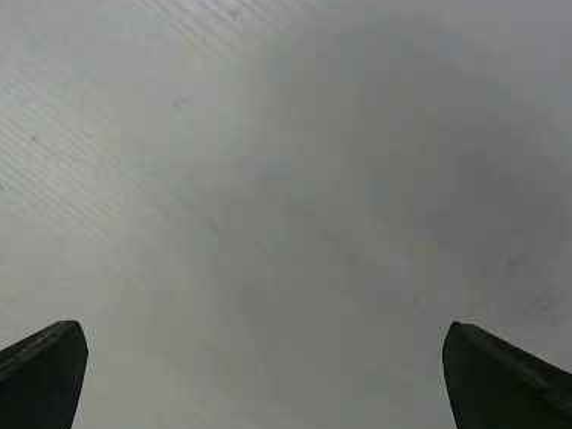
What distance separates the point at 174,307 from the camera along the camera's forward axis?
25.6cm

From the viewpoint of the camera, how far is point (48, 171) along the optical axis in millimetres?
240

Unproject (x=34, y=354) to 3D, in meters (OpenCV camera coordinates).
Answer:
(-0.050, 0.028, 0.116)

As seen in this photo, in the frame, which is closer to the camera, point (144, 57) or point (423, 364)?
point (144, 57)

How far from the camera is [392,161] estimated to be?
0.787 feet

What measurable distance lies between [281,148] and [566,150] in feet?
0.36

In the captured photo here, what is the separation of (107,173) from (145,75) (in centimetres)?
4.2

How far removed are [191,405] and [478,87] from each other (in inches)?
7.14

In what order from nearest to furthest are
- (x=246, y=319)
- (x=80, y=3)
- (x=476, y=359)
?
(x=476, y=359)
(x=80, y=3)
(x=246, y=319)

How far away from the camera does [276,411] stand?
0.27 meters

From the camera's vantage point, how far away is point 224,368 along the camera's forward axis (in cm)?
26.4

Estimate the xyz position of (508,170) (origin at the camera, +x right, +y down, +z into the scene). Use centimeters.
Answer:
(8.7, -1.7, 24.1)

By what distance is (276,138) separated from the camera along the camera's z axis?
23.7cm

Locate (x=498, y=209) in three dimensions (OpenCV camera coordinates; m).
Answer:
(0.085, -0.002, 0.245)

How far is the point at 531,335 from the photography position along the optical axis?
260mm

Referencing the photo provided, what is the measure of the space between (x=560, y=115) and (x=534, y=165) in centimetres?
2.1

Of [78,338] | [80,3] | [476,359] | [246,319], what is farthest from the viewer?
[246,319]

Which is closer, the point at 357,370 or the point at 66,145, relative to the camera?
the point at 66,145

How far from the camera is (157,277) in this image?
252mm

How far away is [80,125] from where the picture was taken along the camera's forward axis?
0.773ft

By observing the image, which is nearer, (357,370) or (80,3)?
(80,3)

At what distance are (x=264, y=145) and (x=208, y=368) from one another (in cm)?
10.2

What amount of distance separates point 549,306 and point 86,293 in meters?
0.20
